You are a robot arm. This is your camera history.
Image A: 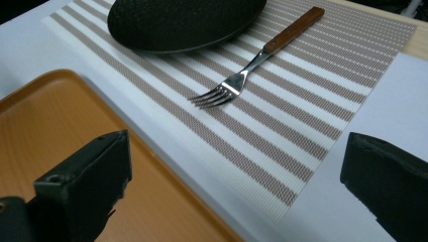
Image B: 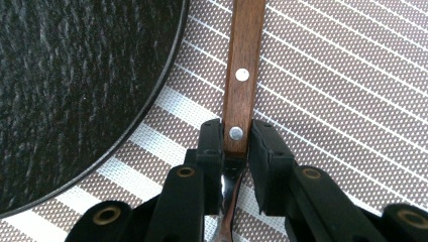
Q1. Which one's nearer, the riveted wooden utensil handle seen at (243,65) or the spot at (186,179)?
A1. The spot at (186,179)

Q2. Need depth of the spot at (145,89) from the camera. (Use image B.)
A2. 9.5 cm

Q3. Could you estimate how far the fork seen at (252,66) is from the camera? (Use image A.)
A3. 23.1 cm

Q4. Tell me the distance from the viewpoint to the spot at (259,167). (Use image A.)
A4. 17.6 cm

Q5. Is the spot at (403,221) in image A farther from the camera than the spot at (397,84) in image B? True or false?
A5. False

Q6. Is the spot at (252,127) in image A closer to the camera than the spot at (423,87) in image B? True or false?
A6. False

